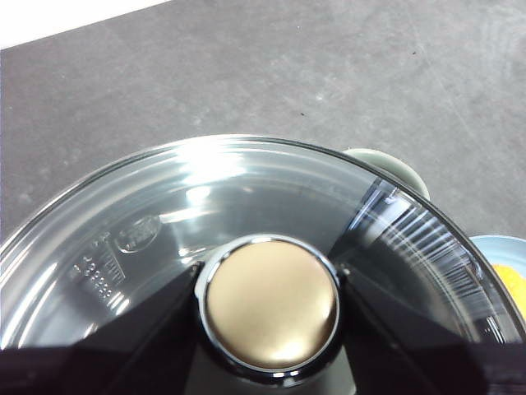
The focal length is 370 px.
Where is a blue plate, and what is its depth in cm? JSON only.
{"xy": [505, 250], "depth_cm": 34.8}
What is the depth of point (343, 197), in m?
0.203
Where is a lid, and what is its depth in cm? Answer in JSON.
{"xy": [132, 232], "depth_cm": 19.1}
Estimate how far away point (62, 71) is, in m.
0.455
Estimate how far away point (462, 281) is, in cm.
17.9
